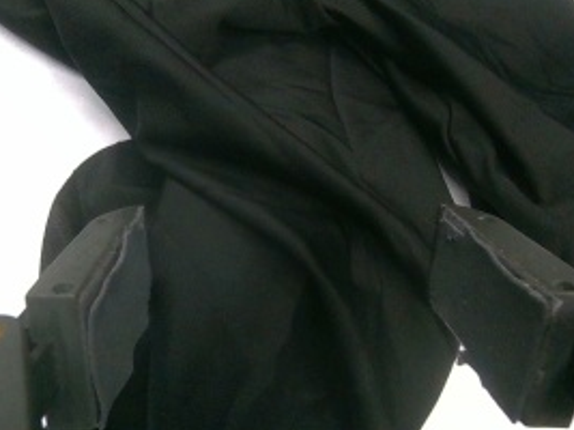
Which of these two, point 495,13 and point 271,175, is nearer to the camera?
point 271,175

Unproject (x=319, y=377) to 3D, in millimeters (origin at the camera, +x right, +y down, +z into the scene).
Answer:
(8, 42, 122)

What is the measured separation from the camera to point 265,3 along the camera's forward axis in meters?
0.17

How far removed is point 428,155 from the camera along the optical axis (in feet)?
0.61

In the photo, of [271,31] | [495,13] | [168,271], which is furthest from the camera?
[495,13]

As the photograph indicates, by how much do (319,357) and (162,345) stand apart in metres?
0.04

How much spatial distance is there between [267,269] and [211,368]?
0.03 m

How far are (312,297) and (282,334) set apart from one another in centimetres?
1.5

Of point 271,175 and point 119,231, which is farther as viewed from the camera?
point 271,175

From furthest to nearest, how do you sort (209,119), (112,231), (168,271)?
(209,119), (168,271), (112,231)

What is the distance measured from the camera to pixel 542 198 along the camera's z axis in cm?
19.3

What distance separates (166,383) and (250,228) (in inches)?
1.81

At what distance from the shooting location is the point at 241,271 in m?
0.12

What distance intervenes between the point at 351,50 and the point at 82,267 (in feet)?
0.49

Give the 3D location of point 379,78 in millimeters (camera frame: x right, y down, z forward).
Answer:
(37, -55, 190)

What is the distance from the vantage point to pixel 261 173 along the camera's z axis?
0.14 metres

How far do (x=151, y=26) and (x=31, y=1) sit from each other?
4.7cm

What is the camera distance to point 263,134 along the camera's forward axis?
0.436 ft

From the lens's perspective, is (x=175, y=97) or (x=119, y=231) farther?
(x=175, y=97)

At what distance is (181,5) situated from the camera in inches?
6.19

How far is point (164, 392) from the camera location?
97 millimetres

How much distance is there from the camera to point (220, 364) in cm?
10.4

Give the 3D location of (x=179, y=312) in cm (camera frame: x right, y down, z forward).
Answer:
(-2.4, 2.2, 10.3)
